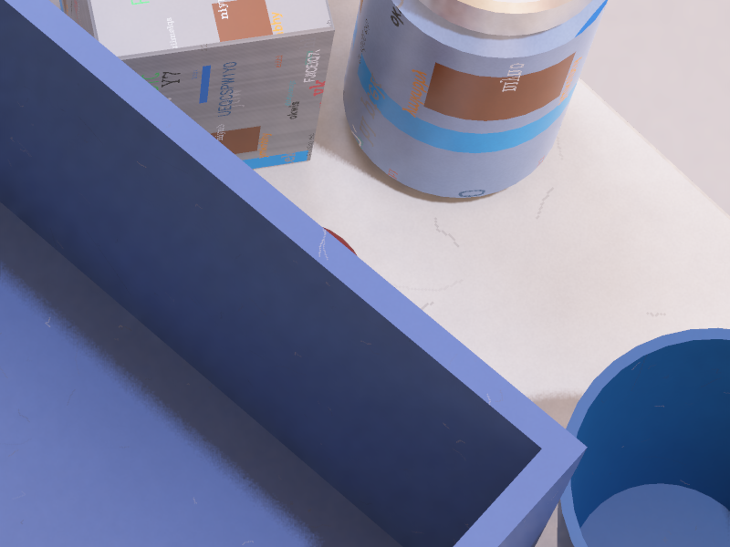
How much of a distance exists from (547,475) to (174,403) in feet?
0.506

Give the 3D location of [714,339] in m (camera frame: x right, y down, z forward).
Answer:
(0.087, 0.017, 0.632)

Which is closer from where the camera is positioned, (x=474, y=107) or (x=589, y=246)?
(x=474, y=107)

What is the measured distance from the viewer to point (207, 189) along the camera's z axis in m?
0.595

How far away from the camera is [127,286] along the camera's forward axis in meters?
0.683

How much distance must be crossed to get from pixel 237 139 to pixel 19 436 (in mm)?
102

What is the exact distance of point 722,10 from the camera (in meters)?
1.589

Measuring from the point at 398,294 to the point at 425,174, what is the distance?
0.135 m

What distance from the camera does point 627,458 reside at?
0.673m

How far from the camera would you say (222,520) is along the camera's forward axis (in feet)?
2.215

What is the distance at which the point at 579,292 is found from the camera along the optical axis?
2.354ft

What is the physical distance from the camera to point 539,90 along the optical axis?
66.9 centimetres

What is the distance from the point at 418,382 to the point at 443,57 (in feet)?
0.336

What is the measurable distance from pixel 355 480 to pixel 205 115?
107 millimetres

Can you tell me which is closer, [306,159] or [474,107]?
[474,107]

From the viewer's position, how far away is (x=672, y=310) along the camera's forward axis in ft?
2.356

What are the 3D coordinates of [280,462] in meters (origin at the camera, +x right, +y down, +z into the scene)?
(-0.023, 0.051, 0.683)

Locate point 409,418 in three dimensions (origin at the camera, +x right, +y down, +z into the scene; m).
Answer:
(0.011, 0.035, 0.609)

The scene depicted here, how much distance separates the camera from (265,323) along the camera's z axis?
0.631 meters

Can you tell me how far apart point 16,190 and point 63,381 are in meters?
0.054
